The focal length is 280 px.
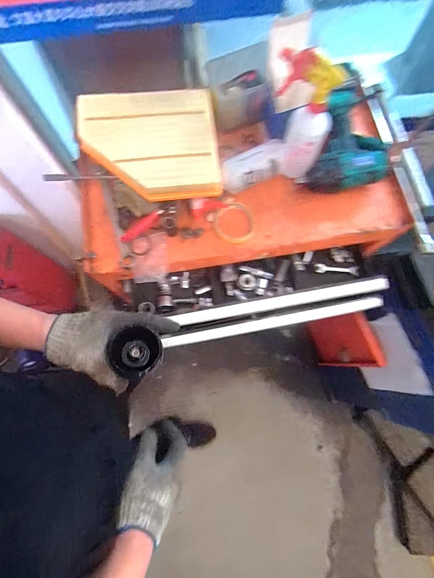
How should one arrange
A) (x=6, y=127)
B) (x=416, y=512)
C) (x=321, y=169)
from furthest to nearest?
(x=416, y=512) → (x=6, y=127) → (x=321, y=169)

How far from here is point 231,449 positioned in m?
1.51

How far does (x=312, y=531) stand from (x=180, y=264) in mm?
1514

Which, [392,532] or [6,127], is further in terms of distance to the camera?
[392,532]

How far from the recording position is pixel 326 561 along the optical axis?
1.27m

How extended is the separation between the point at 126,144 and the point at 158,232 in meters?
0.18

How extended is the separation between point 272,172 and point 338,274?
0.31 metres

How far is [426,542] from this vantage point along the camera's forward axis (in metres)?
1.21

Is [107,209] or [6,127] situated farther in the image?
[6,127]

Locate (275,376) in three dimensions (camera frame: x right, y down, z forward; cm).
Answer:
(30.0, 45.4, 144.9)

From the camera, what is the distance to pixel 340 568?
1343 mm

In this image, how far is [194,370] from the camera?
151.0cm

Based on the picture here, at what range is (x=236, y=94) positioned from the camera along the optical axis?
56.9cm

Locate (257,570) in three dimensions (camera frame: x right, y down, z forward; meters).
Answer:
(0.191, 1.343, 1.336)

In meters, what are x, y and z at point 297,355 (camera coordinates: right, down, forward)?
(0.406, 0.332, 1.406)

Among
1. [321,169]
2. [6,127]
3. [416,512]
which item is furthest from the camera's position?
[416,512]

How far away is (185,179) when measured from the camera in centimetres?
53.4

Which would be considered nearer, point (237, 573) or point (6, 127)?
point (6, 127)

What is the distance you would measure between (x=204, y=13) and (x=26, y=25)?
349 mm

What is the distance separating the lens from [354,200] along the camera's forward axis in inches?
23.63

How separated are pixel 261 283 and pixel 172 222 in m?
0.26

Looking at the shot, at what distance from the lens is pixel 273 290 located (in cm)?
68.4

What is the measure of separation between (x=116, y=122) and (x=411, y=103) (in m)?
0.85
